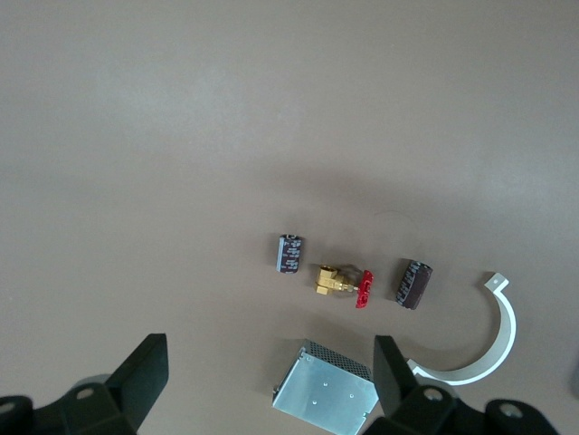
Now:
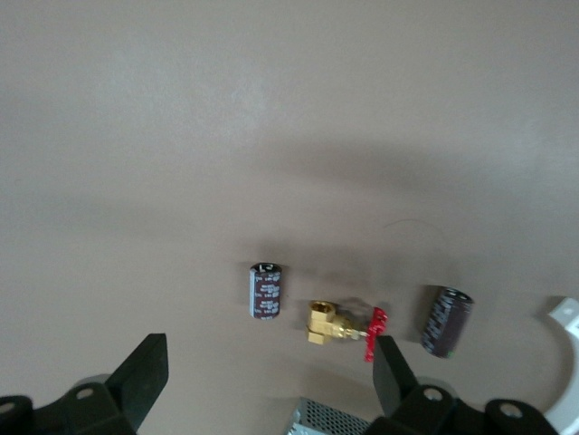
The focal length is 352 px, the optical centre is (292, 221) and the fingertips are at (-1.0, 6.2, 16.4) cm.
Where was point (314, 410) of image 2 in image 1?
[315, 350]
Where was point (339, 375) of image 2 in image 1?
[335, 323]
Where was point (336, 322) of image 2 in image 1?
[337, 279]
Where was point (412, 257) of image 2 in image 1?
[393, 237]
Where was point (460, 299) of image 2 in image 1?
[424, 268]
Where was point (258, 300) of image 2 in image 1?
[284, 259]
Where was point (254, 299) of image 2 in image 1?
[281, 258]
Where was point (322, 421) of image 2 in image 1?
[321, 357]
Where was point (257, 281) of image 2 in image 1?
[285, 245]
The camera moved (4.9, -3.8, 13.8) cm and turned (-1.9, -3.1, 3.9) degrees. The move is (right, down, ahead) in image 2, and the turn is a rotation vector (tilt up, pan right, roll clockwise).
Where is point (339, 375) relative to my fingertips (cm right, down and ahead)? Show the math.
Same point in image 1: (335, 323)
Lens distortion: small
With the camera's turn undone = (335, 323) rotated by (1.9, 3.1, -3.9) degrees = (360, 307)
Shift in y = 307 − 375 = -68 px
Pixels from centre = 307 − 221 = 86 px
Depth = (focal length × move down − pixels from centre × move ahead) / shift = (352 × (-3.8) − 86 × 13.8) / (-68) = (-1337.6 − 1186.8) / (-68) = -2524.4 / (-68) = 37.1 cm
Right of the camera = (x − centre x) × depth / focal length = (339 − 292) × 37.1 / 352 = 5.0 cm
Down from the camera = (y − centre y) × depth / focal length = (375 − 221) × 37.1 / 352 = 16.2 cm
Offset = (right, down, depth) − fingertips = (5.0, 16.2, 37.1) − (-1.0, 6.2, 16.4) = (6.0, 10.0, 20.7) cm
Would the fingertips close on that exact spot? no
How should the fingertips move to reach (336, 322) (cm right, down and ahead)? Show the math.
Same point in image 1: (337, 279)
Lens distortion: small
With the camera's turn undone = (337, 279) rotated by (1.9, 3.1, -3.9) degrees = (360, 264)
Shift in y = 264 − 322 = -58 px
Pixels from centre = 264 − 221 = 43 px
Depth = (focal length × move down − pixels from centre × move ahead) / shift = (352 × (-3.8) − 43 × 13.8) / (-58) = (-1337.6 − 593.4) / (-58) = -1931 / (-58) = 33.3 cm
Right of the camera = (x − centre x) × depth / focal length = (336 − 292) × 33.3 / 352 = 4.2 cm
Down from the camera = (y − centre y) × depth / focal length = (322 − 221) × 33.3 / 352 = 9.6 cm
Offset = (right, down, depth) − fingertips = (4.2, 9.6, 33.3) − (-1.0, 6.2, 16.4) = (5.2, 3.4, 16.9) cm
Would the fingertips close on that exact spot? no
